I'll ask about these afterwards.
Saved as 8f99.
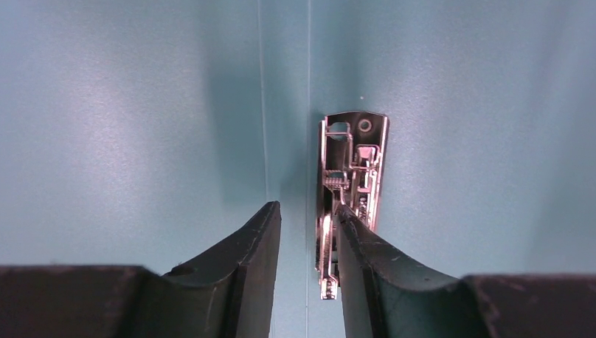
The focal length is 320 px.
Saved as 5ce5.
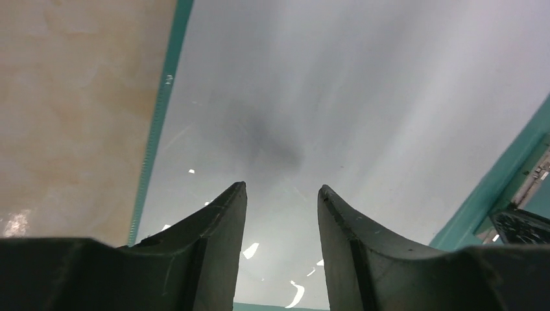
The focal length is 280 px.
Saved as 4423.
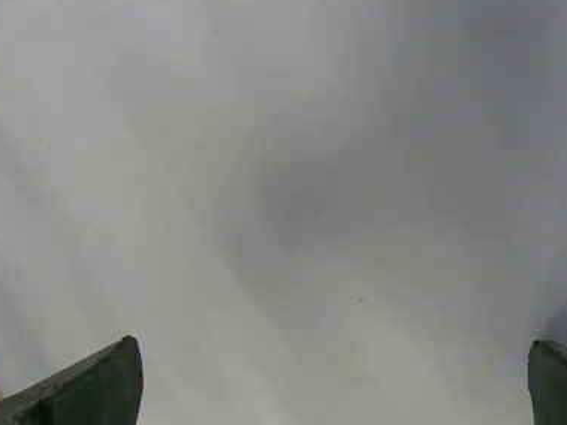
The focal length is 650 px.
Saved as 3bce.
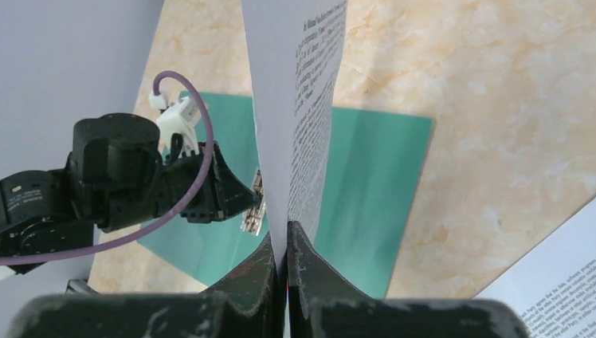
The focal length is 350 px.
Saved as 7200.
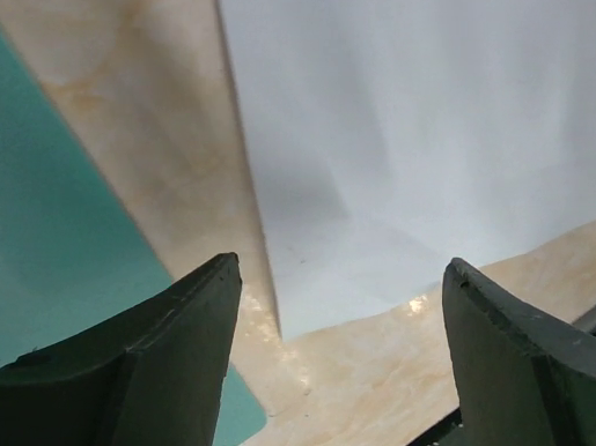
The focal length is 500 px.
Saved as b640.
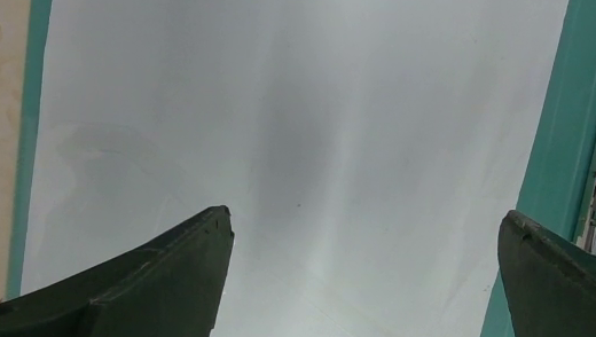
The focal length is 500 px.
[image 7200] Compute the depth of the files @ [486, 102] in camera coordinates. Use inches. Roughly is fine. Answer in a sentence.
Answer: The depth is 7 inches.
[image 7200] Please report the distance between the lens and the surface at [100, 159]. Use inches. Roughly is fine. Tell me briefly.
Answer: Around 6 inches.
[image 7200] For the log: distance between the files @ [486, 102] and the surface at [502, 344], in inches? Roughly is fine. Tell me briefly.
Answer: Around 5 inches.
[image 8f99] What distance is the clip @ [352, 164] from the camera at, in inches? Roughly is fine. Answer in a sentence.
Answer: It's 6 inches away.
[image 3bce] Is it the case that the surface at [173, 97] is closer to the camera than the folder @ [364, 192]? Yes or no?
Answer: No.
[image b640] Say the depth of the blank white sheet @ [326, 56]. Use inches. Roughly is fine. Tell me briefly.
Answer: 8 inches, roughly.
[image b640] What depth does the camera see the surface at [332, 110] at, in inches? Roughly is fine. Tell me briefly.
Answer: Looks like 9 inches.
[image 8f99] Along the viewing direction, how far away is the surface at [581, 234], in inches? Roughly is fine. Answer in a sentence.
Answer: It's about 7 inches away.
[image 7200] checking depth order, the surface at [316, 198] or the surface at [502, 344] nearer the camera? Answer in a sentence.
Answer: That would be the surface at [502, 344].
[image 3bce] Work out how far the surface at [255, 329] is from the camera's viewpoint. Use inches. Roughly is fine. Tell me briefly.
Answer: Somewhere near 2 inches.
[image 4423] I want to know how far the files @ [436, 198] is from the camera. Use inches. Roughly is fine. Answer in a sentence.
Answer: The depth is 6 inches.
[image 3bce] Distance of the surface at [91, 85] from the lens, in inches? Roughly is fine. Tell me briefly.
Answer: Roughly 30 inches.
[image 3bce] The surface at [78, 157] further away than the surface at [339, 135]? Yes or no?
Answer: No.
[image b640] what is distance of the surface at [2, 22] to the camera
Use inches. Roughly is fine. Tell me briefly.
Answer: 8 inches.
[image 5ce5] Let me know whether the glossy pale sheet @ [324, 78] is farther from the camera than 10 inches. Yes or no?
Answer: No.
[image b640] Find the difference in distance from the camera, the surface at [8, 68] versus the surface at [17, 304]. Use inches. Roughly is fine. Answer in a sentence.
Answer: It's 4 inches deeper.
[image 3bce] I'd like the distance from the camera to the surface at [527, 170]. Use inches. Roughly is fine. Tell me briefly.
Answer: Close to 13 inches.
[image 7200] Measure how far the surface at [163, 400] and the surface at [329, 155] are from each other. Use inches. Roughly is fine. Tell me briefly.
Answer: ~4 inches
